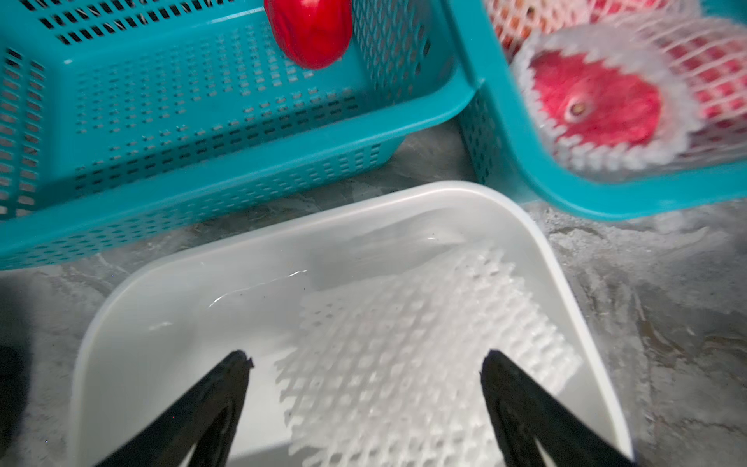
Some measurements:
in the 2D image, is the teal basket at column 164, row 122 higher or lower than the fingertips Higher.
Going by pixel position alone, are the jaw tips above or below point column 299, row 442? Above.
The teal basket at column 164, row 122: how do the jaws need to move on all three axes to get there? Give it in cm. Left 18.4 cm; up 5.6 cm; forward 18.6 cm.
